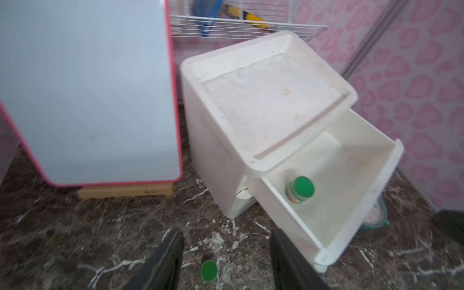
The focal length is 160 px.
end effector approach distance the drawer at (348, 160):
226 mm
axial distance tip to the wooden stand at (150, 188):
214 mm
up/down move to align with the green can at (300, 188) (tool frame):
down by 87 mm
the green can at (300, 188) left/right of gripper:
right
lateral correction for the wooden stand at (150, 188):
left
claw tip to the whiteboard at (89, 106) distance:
315 mm
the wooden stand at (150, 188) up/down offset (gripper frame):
down by 154 mm
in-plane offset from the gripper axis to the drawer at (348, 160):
right by 257 mm and down by 94 mm
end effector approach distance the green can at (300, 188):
138 mm
